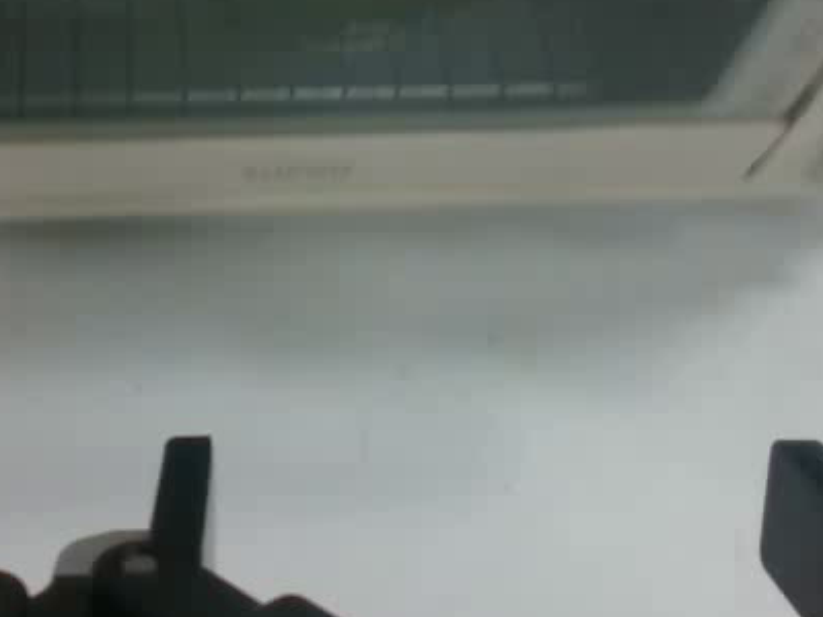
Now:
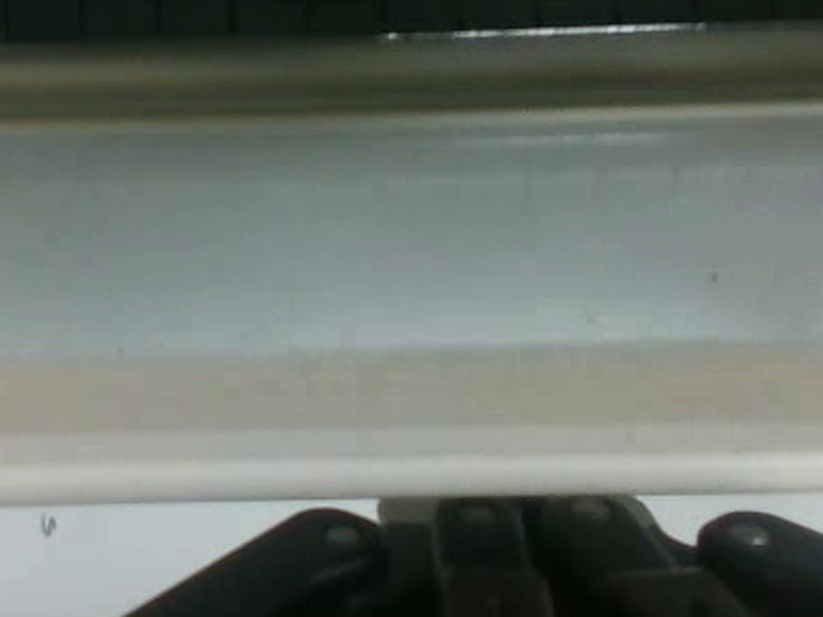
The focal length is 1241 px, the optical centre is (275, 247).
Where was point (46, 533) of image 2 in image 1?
out of view
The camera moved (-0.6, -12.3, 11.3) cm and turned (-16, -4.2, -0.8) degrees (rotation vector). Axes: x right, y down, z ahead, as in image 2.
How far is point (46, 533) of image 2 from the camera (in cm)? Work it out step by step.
Same point in image 1: out of view, so can't triangulate
Depth by eye ≈ 39.4 cm
